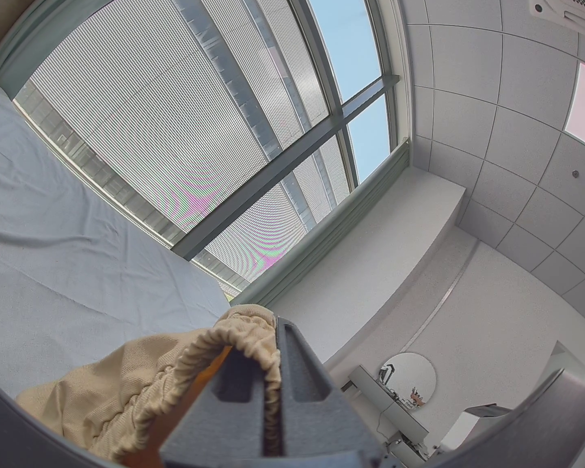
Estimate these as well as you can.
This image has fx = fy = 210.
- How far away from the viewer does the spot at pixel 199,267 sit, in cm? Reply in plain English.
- The distance between the lens and the spot at pixel 199,267 is 146.5 centimetres.
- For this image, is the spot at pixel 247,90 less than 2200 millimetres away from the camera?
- yep
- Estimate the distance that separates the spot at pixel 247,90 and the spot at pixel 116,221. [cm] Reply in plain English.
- The distance from the spot at pixel 247,90 to the spot at pixel 116,221 is 105.2 centimetres.
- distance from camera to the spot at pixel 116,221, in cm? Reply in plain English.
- The depth of the spot at pixel 116,221 is 77.6 centimetres.
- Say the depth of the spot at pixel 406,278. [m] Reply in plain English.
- The depth of the spot at pixel 406,278 is 1.913 metres.
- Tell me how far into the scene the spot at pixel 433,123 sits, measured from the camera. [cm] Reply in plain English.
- From where the picture was taken, the spot at pixel 433,123 is about 188.5 centimetres away.
